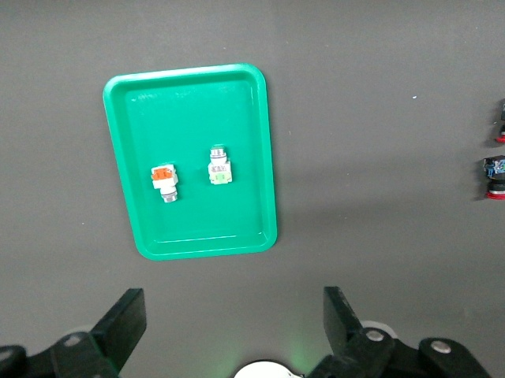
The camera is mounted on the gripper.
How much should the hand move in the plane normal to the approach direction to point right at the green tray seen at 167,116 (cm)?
Left: 14.1 centimetres, up: 16.1 centimetres.
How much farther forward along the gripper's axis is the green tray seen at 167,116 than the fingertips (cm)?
Roughly 37.7 centimetres.
